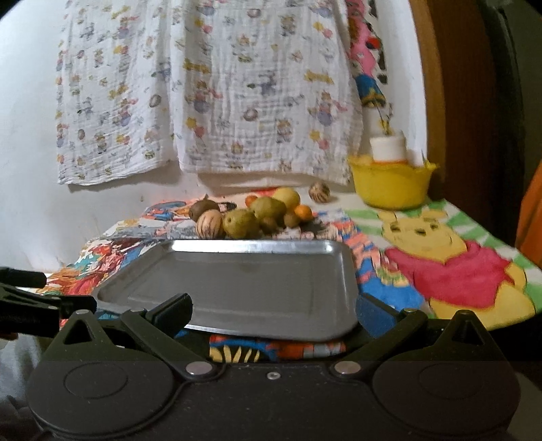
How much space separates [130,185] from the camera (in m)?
0.672

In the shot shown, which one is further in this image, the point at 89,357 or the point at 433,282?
the point at 433,282

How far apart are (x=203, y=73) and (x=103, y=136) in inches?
14.45

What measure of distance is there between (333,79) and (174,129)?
1.336 feet

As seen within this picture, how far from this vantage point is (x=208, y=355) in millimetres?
187

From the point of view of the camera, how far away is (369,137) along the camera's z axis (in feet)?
1.949

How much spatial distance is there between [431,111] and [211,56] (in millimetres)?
563

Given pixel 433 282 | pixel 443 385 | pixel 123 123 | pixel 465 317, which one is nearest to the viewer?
pixel 443 385

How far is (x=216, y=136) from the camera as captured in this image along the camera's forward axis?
58.0cm

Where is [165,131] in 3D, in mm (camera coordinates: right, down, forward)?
(-290, -273, 591)

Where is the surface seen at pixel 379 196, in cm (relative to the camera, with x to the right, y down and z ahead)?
(21.8, -7.7, 49.0)

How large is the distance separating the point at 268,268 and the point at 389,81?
0.588 meters

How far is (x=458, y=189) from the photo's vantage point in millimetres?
488

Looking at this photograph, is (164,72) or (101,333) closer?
(101,333)

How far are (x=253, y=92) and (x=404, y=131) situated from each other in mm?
410

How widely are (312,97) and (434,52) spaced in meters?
0.332

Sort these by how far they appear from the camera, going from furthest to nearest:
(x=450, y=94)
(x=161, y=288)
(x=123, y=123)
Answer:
1. (x=123, y=123)
2. (x=450, y=94)
3. (x=161, y=288)

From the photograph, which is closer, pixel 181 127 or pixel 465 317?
pixel 465 317

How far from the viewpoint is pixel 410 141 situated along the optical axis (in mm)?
591

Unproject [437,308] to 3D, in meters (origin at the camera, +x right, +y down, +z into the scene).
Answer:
(0.164, 0.075, 0.208)

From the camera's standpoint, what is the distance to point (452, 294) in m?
0.228

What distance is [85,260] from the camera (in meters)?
0.366

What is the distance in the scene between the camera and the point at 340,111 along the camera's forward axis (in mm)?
545
